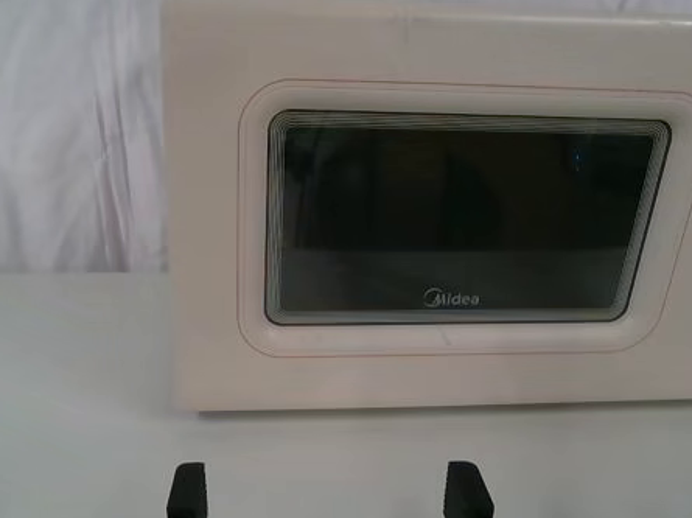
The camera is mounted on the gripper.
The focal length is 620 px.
the point at (254, 84) depth estimate: 30.8 cm
distance from the point at (41, 203) to the point at (510, 497): 54.5 cm
how much farther the point at (41, 203) is than the point at (364, 142): 30.4 cm
